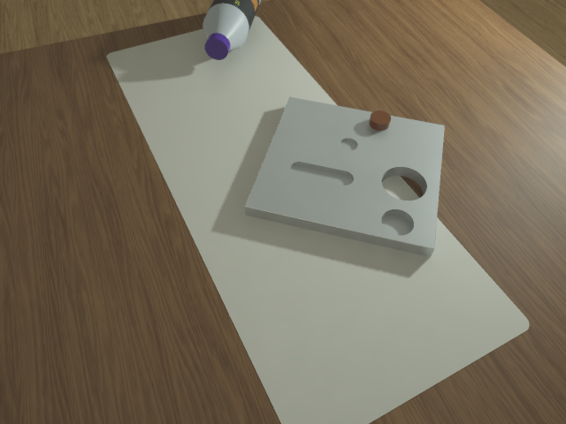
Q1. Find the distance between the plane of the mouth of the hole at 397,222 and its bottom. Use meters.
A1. 0.008 m

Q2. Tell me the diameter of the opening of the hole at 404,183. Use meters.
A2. 0.045 m

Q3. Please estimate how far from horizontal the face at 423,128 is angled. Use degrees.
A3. 0°

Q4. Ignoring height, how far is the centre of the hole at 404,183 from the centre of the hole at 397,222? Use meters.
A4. 0.051 m

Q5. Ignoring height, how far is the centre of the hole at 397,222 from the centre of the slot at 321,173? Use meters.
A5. 0.092 m

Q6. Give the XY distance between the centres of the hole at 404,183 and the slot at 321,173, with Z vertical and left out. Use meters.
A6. 0.084 m

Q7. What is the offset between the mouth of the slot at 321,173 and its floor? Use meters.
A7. 0.005 m

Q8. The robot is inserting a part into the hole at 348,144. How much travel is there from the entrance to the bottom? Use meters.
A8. 0.004 m

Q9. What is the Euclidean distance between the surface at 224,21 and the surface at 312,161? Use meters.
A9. 0.233 m

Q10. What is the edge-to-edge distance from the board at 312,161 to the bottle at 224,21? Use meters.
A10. 0.104 m

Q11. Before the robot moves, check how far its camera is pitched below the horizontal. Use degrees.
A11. 53°

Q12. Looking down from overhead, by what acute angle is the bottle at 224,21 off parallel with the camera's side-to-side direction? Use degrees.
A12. 80°

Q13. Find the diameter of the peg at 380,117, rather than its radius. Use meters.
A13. 0.023 m

